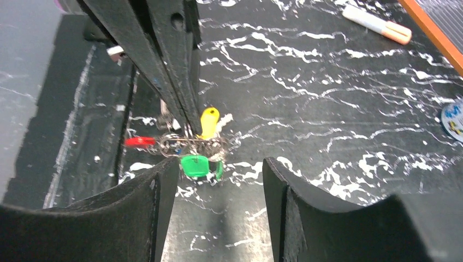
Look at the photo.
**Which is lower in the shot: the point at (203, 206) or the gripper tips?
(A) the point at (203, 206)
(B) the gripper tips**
A

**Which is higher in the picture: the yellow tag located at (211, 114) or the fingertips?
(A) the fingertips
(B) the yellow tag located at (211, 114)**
B

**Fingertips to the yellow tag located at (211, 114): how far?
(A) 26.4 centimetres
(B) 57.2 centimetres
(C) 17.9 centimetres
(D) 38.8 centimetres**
C

